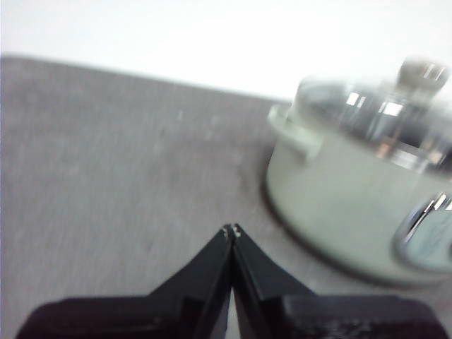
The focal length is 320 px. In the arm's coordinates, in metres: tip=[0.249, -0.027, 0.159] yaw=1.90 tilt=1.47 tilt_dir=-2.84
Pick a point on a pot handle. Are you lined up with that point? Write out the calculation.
Pot handle: at (299, 137)
Where the gripper would land if lowered straight down: below the image
Offset right in the image ≈ 0.067 m
Offset up in the image ≈ 0.176 m
Image right, in the arm's axes = (cos(yaw), sin(yaw)) = (cos(1.90), sin(1.90)) = (-0.323, 0.946)
Image up, in the arm's axes = (-sin(yaw), cos(yaw)) = (-0.946, -0.323)
Move = offset right × image right + offset up × image up = 0.067 × (-0.323, 0.946) + 0.176 × (-0.946, -0.323) = (-0.188, 0.007) m
New position = tip + move = (0.249, -0.027) + (-0.188, 0.007) = (0.061, -0.020) m
Length of the move = √((-0.188)² + 0.007²) = 0.188 m
Lined up (within 0.02 m)? 0.188 ≥ 0.02, so no
